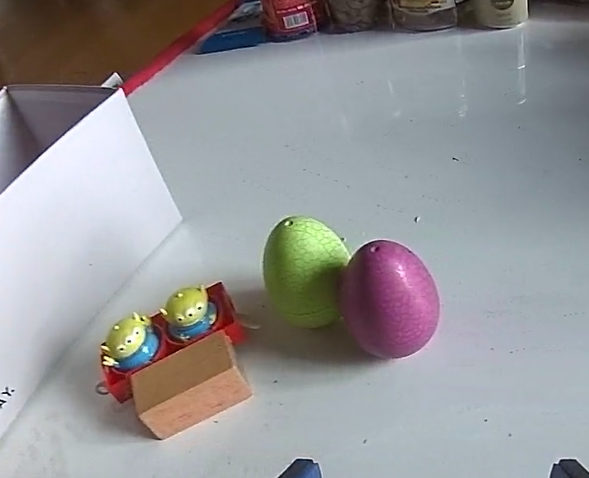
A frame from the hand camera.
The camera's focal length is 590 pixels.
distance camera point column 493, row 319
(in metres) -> Maybe 0.303 m.
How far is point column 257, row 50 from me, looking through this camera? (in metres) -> About 0.649 m from the camera.
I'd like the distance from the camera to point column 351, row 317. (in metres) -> Estimated at 0.282 m.
